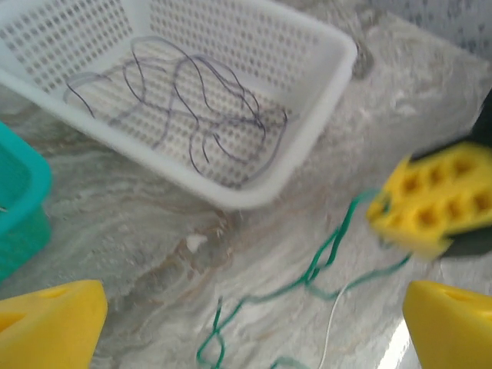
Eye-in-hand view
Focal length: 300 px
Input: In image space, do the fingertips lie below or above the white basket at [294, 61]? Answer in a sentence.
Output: In the image, the fingertips are below the white basket at [294, 61].
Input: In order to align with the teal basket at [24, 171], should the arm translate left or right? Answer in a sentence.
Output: To line up with the teal basket at [24, 171], the gripper must shift left.
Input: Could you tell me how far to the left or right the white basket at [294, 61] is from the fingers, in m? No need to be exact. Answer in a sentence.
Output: The lateral offset of the white basket at [294, 61] from the gripper fingertips is 0.05 metres to the right.
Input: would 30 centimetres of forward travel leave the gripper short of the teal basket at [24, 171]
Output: no
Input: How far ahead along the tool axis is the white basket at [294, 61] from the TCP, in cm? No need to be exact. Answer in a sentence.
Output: In the gripper's forward direction, the gap from the tips to the white basket at [294, 61] measures 35 centimetres.
